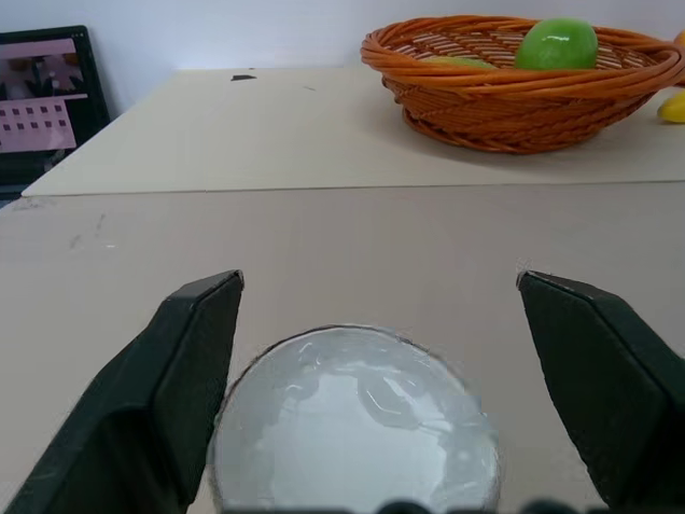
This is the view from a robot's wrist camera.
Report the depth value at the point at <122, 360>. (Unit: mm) 64 millimeters
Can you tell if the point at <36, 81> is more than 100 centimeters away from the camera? no
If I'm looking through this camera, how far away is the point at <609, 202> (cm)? 29.7 centimeters
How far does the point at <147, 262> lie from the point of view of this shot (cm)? 26.4 centimeters
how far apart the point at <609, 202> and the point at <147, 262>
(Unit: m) 0.314 meters
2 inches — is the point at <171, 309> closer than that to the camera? no
